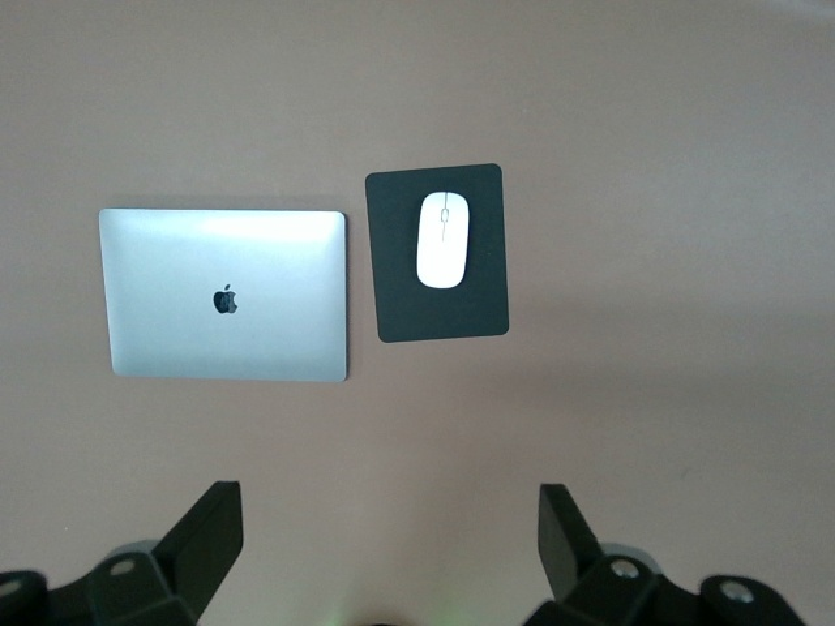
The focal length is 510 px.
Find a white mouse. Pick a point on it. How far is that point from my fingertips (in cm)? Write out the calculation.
Where the fingertips would meet: pixel (389, 509), depth ≈ 16.4 cm
White mouse: pixel (445, 211), depth ≈ 59.0 cm
Forward = object depth - fingertip depth = 59.0 - 16.4 = 42.6 cm
Right of the fingertips ≈ 3.8 cm
Down from the fingertips ≈ -18.7 cm
Total distance = √(forward² + right² + down²) = √(42.6² + 3.8² + (-18.7)²) = 46.7 cm
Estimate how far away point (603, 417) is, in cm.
65.2
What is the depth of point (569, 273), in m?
0.622
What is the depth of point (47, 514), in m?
0.689
